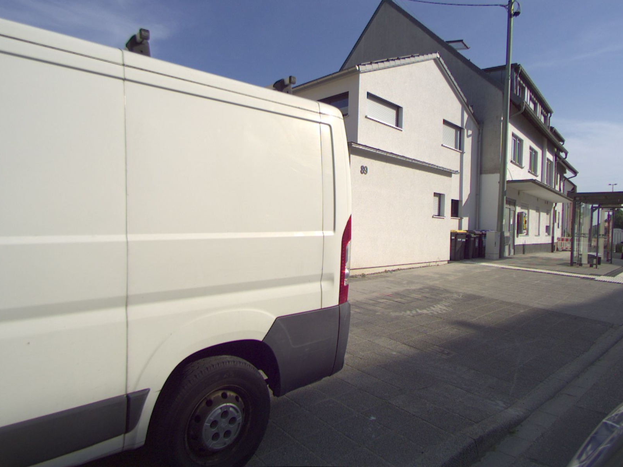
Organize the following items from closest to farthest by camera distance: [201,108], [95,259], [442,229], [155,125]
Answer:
1. [95,259]
2. [155,125]
3. [201,108]
4. [442,229]

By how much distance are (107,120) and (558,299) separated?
871cm

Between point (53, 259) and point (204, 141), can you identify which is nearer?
point (53, 259)

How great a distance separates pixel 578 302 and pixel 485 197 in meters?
9.73

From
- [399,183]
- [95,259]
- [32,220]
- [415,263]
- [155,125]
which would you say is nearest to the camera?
[32,220]

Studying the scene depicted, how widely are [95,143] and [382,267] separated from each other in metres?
9.57

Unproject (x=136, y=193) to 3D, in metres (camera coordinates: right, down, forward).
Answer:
(-0.98, -0.21, 2.13)

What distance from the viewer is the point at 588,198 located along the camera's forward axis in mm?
13788

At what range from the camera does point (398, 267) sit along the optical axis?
36.3ft

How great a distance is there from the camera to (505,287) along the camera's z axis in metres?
8.78

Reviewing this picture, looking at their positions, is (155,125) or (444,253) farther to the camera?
(444,253)

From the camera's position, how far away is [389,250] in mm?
10785

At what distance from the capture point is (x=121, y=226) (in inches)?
68.1

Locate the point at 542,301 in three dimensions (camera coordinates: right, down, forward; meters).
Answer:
(4.51, 1.27, 7.62)

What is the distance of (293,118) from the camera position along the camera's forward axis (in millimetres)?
2344

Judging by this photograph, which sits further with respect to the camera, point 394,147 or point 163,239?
point 394,147

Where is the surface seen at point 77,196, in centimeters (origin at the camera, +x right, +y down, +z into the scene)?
(-98, -15, 160)

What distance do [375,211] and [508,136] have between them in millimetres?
8524

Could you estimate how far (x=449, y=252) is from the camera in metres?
13.4

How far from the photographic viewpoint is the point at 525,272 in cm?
1107

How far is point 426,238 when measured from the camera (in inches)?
482

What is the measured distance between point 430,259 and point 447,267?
1008 millimetres

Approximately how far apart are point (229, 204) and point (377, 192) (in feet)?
28.1
